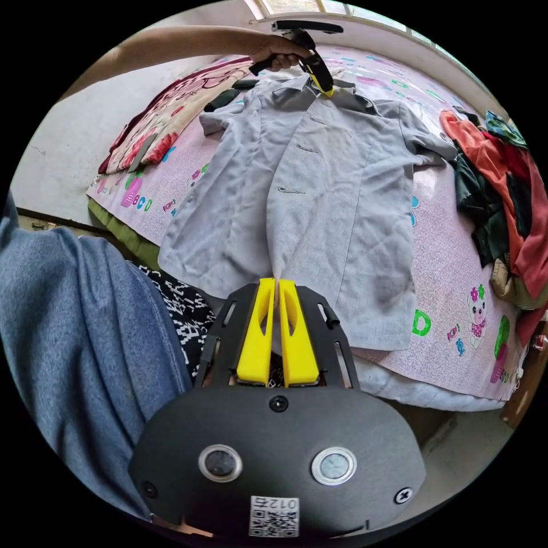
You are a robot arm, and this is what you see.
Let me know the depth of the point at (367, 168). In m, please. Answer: 0.256 meters from the camera.
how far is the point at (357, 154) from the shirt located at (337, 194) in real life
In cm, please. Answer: I get 12.7 centimeters.
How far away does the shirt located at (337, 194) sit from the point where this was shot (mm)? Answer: 271 millimeters or so.
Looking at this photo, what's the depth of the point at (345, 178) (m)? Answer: 0.268 meters, roughly.
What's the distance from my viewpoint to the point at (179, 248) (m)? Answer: 0.328 meters, roughly.
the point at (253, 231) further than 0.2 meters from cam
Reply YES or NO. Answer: YES
